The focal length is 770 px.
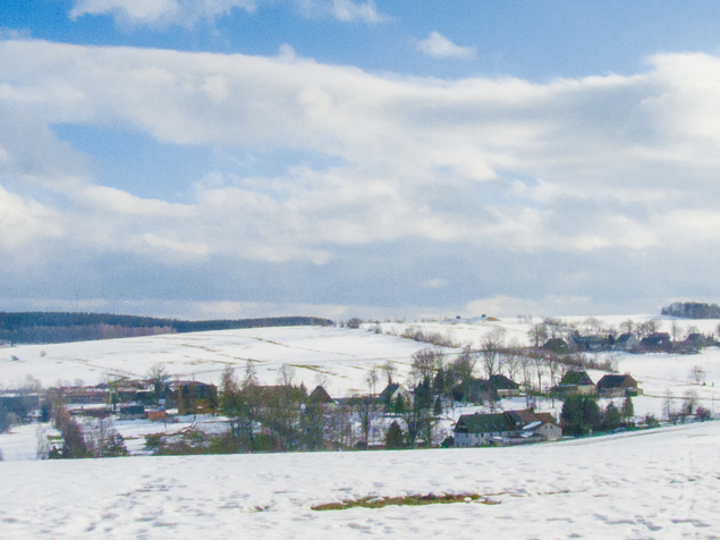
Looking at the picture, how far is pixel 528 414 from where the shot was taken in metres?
71.9

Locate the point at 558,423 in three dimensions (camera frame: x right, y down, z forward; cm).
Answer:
(1862, 1452, 7053)

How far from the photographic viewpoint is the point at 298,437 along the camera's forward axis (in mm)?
60912

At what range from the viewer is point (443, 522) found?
41.6ft

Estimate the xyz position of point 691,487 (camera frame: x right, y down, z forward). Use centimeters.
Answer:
(697, 460, 1573)

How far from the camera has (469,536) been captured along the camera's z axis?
11.5 m

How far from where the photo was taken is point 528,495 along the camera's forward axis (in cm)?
1552

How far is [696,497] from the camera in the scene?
14326 mm

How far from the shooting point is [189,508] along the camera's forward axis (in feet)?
47.3

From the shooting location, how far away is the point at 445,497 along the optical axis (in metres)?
15.5

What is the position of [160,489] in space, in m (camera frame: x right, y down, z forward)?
(-4.34, 4.89, 17.20)

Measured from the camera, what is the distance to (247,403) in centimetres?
6477
